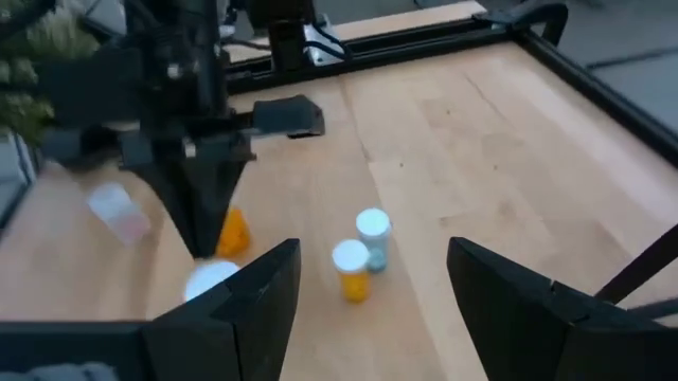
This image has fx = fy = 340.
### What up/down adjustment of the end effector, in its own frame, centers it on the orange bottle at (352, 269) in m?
down 0.081 meters

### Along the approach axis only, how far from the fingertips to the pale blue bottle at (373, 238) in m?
around 0.138 meters

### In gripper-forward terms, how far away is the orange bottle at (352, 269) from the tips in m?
around 0.113 meters

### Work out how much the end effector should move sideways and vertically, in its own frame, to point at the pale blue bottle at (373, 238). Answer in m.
right 0.014 meters, down 0.070 meters

